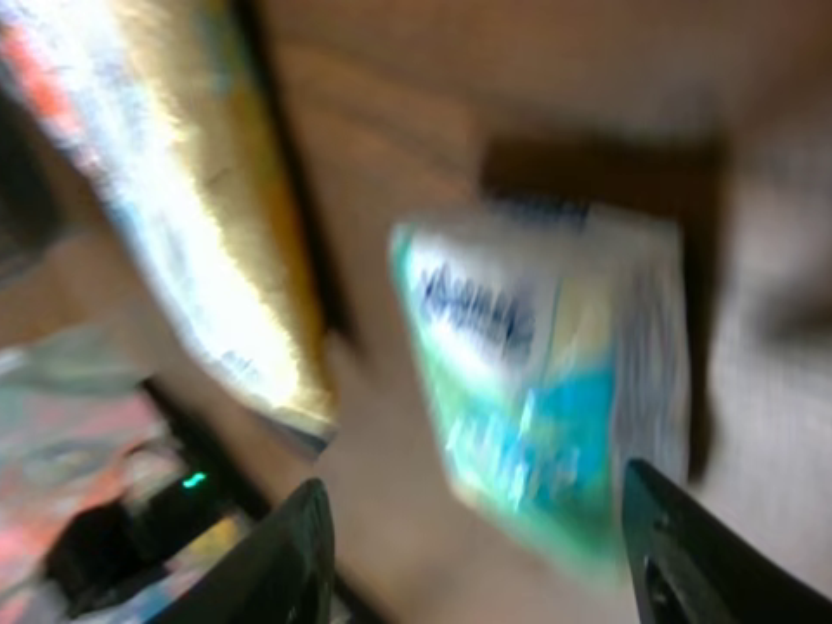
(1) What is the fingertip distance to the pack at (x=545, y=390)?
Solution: 0.026 m
